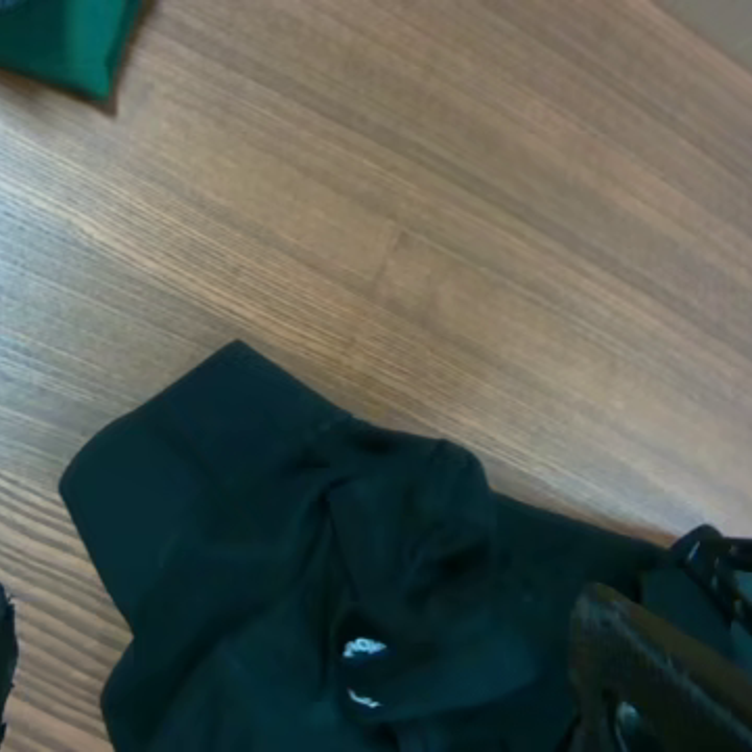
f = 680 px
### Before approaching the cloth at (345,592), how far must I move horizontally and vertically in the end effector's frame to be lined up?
Move the gripper 2.2 centimetres to the right and 15.6 centimetres down.

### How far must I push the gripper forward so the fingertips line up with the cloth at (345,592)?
About 16.8 centimetres, forward only.

